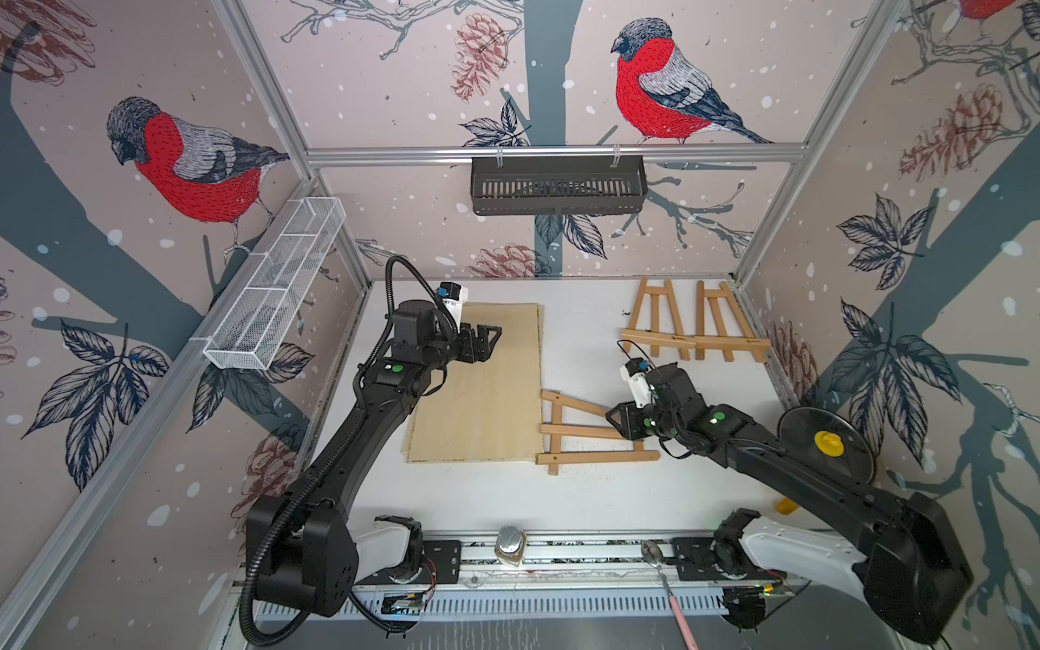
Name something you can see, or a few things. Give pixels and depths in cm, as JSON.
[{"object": "white wire mesh basket", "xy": [252, 330], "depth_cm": 71.7}, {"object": "pink handled spoon", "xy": [651, 551], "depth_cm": 77.5}, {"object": "black hanging basket", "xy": [616, 185], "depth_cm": 95.3}]
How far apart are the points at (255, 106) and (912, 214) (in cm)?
124.4
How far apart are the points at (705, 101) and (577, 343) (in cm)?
64.4
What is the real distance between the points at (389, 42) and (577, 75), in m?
0.389
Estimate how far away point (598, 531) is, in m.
0.800
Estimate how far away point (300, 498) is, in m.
0.417
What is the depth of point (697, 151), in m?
0.926
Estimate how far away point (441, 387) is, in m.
0.695
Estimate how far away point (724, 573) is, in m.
0.721
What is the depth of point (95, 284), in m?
0.613
